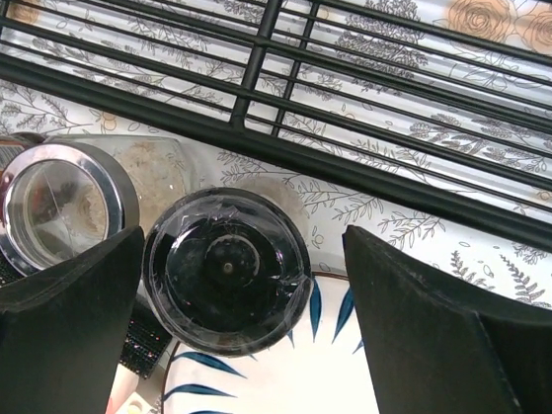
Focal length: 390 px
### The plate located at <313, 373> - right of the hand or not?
yes

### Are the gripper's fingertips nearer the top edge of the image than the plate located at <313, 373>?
yes

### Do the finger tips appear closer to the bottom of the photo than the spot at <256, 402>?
no

